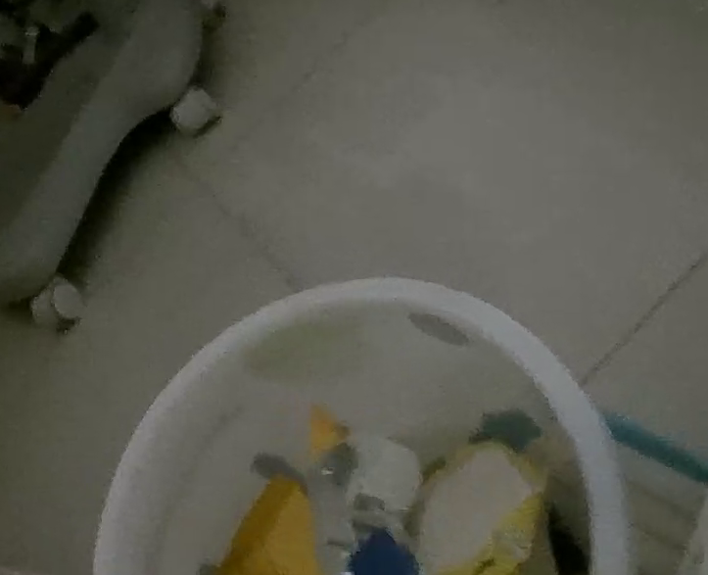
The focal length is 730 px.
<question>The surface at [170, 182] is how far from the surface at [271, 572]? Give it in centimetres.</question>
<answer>about 74 cm</answer>
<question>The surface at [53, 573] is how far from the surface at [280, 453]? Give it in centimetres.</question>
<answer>about 53 cm</answer>
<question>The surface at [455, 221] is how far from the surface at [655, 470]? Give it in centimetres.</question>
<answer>about 29 cm</answer>
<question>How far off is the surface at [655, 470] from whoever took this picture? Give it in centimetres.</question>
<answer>about 45 cm</answer>
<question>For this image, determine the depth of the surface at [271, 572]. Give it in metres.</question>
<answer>about 0.25 m</answer>
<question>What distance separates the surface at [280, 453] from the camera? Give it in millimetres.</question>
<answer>about 302 mm</answer>
